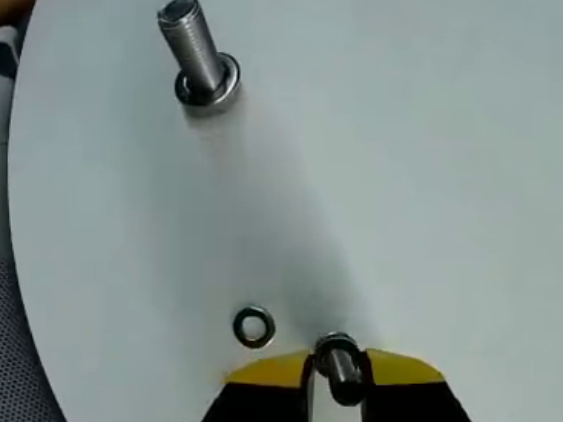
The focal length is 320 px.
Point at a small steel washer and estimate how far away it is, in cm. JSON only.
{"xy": [252, 312], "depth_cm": 14.3}
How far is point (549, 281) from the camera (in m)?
0.150
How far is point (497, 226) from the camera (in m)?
0.156
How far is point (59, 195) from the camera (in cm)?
15.3
